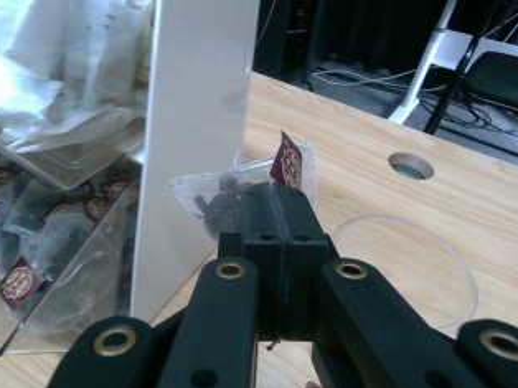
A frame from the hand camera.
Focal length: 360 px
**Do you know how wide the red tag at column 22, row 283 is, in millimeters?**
Approx. 18 millimeters

